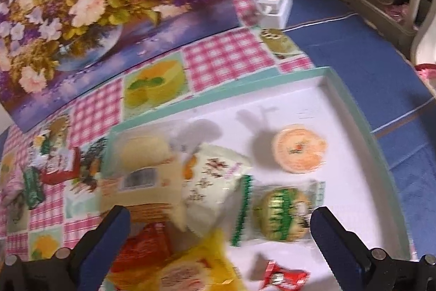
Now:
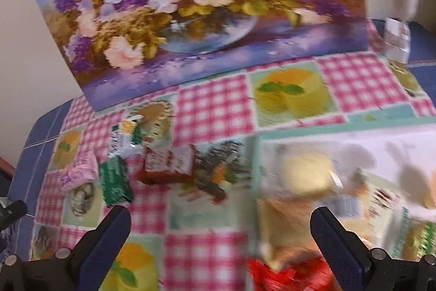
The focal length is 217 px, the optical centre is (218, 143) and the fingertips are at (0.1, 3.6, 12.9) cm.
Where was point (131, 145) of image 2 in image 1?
[41, 156]
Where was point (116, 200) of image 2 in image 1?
[34, 202]
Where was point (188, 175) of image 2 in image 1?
[71, 172]
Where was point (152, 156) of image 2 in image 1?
[51, 161]
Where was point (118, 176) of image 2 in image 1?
[32, 182]
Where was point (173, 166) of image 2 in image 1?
[61, 166]
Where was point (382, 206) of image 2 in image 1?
[213, 174]
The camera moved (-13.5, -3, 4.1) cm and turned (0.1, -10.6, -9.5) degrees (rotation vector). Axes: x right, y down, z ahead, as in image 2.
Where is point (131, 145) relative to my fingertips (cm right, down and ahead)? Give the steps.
In image 1: (41, 156)
Lens distortion: too large to triangulate
Depth by eye ≈ 32.3 cm
Right of the camera ≈ -13.6 cm
Down from the camera ≈ 0.4 cm
From the fingertips = (right, down, depth) − fingertips = (-13.6, 0.4, 32.3) − (0.1, 3.6, 12.9) = (-13.7, -3.2, 19.4) cm
Between the fingers? no
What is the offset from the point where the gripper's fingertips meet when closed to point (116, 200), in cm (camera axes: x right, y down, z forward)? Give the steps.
In image 1: (34, 202)
Lens distortion: too large to triangulate
Depth by eye ≈ 27.8 cm
Right of the camera ≈ -14.5 cm
Down from the camera ≈ 8.1 cm
From the fingertips = (right, down, depth) − fingertips = (-14.5, 8.1, 27.8) − (0.1, 3.6, 12.9) = (-14.6, 4.5, 14.9) cm
Between the fingers? no
